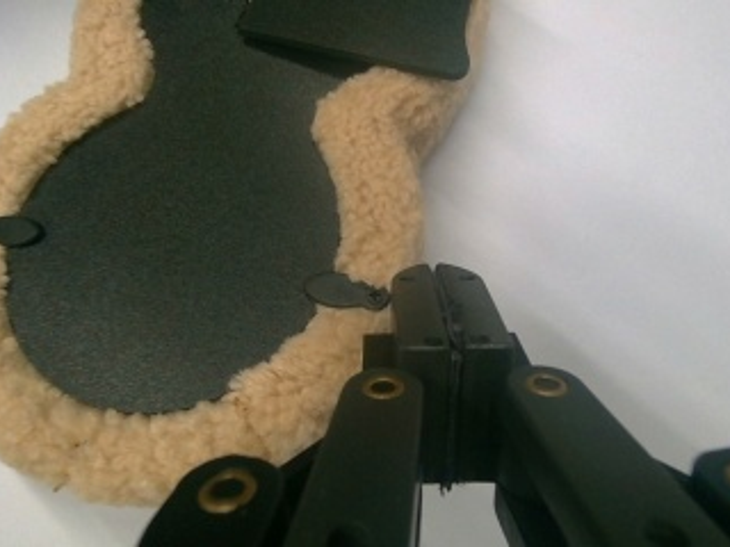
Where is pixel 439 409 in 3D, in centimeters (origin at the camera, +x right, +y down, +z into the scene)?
(1.2, 2.2, 7.9)

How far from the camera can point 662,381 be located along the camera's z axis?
13.2 cm

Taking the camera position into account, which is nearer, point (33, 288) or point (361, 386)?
point (361, 386)

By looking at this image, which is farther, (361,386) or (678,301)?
(678,301)

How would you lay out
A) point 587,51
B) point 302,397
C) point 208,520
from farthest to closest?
point 587,51
point 302,397
point 208,520

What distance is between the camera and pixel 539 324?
14.1 cm

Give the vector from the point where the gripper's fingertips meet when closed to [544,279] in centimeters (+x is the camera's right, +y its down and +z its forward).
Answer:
(3.9, -0.5, 3.4)

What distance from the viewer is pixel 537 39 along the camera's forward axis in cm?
17.2

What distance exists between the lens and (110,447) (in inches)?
4.44

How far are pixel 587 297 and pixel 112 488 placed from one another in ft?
0.43

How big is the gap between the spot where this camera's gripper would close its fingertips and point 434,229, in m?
0.05

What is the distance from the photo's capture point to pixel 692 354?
13.4cm

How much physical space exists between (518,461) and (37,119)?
0.16m

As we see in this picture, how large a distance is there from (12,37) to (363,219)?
0.17 meters

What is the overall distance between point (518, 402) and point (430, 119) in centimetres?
11.5

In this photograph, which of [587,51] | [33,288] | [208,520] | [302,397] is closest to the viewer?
[208,520]

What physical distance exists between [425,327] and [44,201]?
0.12 metres

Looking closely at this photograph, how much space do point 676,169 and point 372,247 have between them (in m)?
0.10

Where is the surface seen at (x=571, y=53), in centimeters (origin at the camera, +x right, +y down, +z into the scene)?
(7.2, -7.7, 16.9)

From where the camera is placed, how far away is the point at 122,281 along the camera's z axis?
135mm

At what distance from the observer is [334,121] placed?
15.4 centimetres

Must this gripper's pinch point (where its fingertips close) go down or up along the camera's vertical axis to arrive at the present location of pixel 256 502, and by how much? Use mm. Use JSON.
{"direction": "down", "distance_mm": 19}

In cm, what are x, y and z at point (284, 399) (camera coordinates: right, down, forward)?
(-1.8, 2.8, 11.1)

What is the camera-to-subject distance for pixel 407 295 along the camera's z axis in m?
0.10

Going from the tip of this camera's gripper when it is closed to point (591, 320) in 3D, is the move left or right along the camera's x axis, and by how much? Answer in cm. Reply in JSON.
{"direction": "right", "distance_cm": 5.1}

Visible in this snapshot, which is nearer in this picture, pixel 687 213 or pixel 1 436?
pixel 1 436

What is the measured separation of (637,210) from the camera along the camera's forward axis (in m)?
0.15
